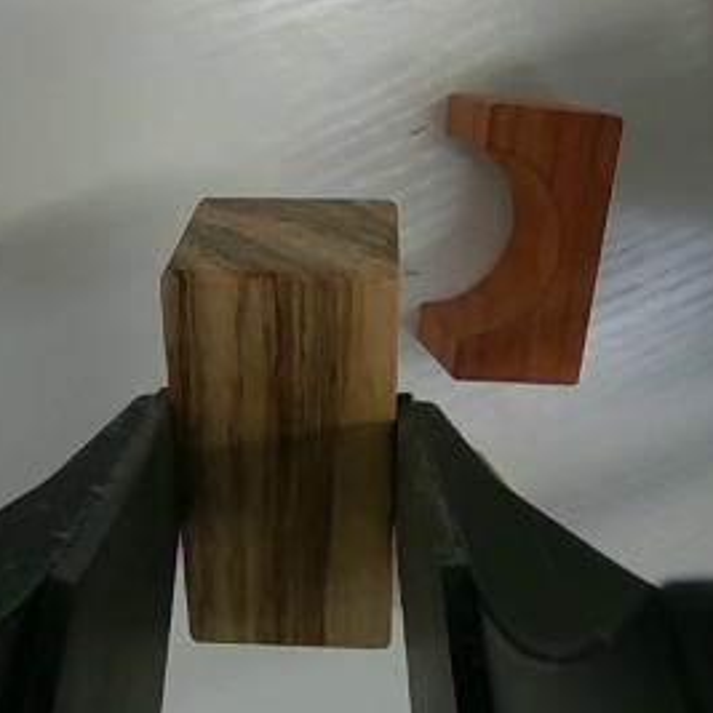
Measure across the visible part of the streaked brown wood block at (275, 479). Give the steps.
Real span ≈ 6.4 cm
Edges: (273, 643), (281, 200)
Span in the image = √((281 - 273)² + (643 - 200)²) = 443 px
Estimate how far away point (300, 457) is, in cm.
13.9
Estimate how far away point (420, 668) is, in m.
0.107
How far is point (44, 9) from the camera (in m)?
0.217
